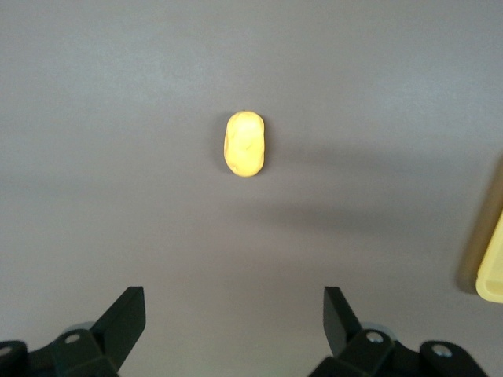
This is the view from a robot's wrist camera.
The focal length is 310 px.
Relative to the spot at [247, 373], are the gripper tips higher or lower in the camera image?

higher

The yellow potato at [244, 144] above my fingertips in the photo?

yes

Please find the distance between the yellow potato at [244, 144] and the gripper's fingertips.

271 millimetres

